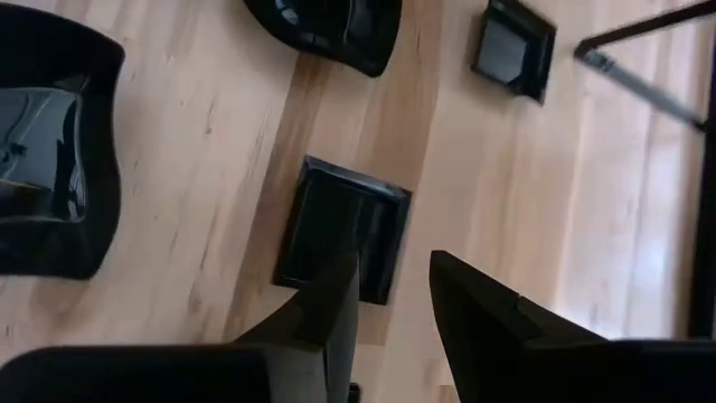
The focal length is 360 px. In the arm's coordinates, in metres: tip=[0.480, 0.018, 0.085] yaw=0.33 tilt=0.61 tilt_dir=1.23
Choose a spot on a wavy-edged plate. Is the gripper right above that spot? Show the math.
Wavy-edged plate: pixel (50, 157)
Where the gripper would land: (318, 254)
Error right in the picture ≈ -0.111 m
Error up in the picture ≈ 0.038 m
Picture right, in the arm's axes = (cos(yaw), sin(yaw)) = (cos(0.33), sin(0.33)) = (0.946, 0.324)
Picture up, in the arm's axes = (-sin(yaw), cos(yaw)) = (-0.324, 0.946)
Move = error right × picture right + error up × picture up = -0.111 × (0.946, 0.324) + 0.038 × (-0.324, 0.946) = (-0.117, 0.000) m
Target = tip + move = (0.480, 0.018) + (-0.117, 0.000) = (0.363, 0.018) m
Distance to move = √((-0.117)² + 0.000²) = 0.117 m
Lined up (within 0.02 m)? 0.117 ≥ 0.02, so no
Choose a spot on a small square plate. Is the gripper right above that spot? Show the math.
Small square plate: pixel (340, 228)
Where the gripper would land: (318, 254)
Error right in the picture ≈ 0.012 m
Error up in the picture ≈ 0.013 m
Picture right, in the arm's axes = (cos(yaw), sin(yaw)) = (cos(0.33), sin(0.33)) = (0.946, 0.324)
Picture up, in the arm's axes = (-sin(yaw), cos(yaw)) = (-0.324, 0.946)
Move = error right × picture right + error up × picture up = 0.012 × (0.946, 0.324) + 0.013 × (-0.324, 0.946) = (0.007, 0.016) m
Target = tip + move = (0.480, 0.018) + (0.007, 0.016) = (0.487, 0.034) m
Distance to move = √(0.007² + 0.016²) = 0.017 m
Lined up (within 0.02 m)? 0.017 < 0.02, so yes
